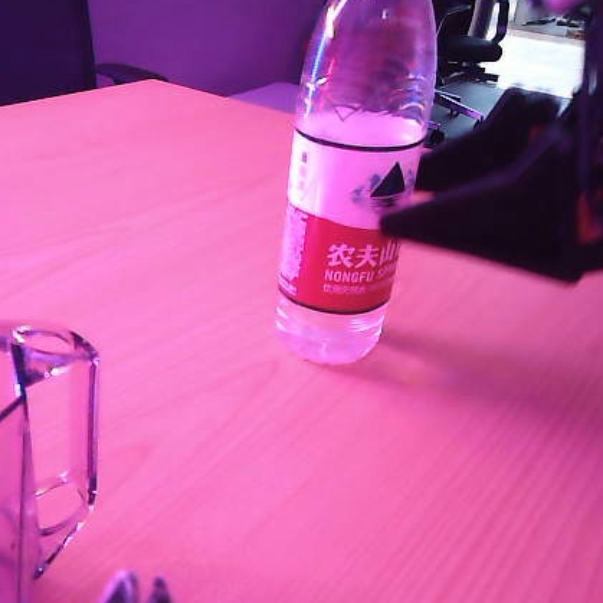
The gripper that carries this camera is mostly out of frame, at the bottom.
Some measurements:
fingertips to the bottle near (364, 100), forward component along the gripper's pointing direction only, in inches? 9
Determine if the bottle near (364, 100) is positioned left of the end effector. No
